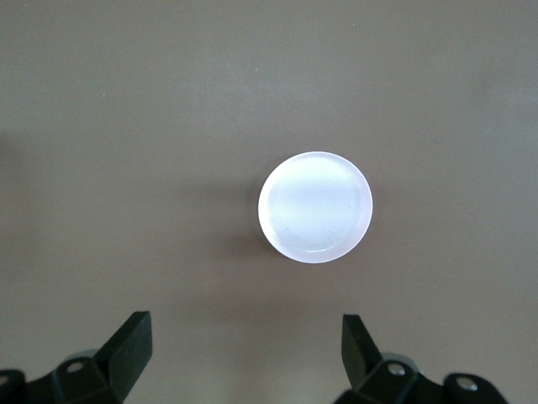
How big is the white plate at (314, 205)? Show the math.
Actual size ~ 18.4 cm
Edges: (258, 207), (371, 207)
Size in pixels = 371 - 258 = 113 px
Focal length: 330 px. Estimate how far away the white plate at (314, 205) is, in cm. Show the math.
Distance = focal length * actual size / size in pixels = 330 * 18.4 / 113 = 53.7 cm
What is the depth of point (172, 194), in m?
0.537
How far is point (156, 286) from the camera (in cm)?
56.9
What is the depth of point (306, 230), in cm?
54.6
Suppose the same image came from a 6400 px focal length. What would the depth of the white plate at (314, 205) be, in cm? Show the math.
Distance = focal length * actual size / size in pixels = 6400 * 18.4 / 113 = 1042.1 cm
